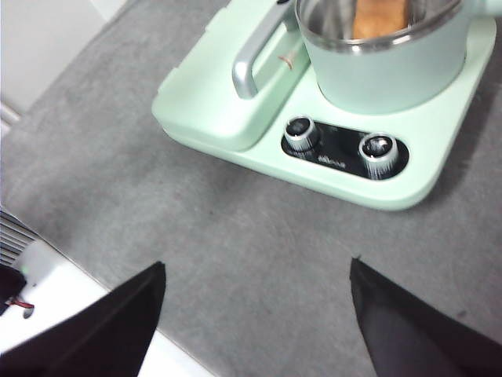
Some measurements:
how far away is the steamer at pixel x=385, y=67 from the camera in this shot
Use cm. Approx. 31.2 cm.
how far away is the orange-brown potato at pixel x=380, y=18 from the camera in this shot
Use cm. Approx. 32.1 cm.
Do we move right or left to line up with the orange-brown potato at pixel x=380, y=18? Right.
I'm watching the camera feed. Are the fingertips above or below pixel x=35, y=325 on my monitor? Above.
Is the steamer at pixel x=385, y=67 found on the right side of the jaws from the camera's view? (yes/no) Yes.
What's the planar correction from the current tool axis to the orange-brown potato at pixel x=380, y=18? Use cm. 11.1 cm to the right, 9.8 cm up.
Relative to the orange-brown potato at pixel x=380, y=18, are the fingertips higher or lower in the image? Lower.
